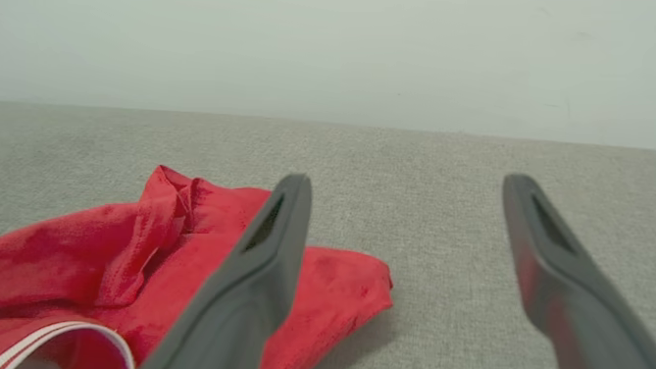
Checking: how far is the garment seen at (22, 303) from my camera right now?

Around 24.7 centimetres.

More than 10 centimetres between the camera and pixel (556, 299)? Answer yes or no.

No.

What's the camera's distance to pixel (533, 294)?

Around 8.2 centimetres.

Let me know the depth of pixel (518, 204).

Around 9.1 centimetres.

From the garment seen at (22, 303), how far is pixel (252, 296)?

Around 21.3 centimetres.

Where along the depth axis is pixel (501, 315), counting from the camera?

Around 27.8 centimetres.

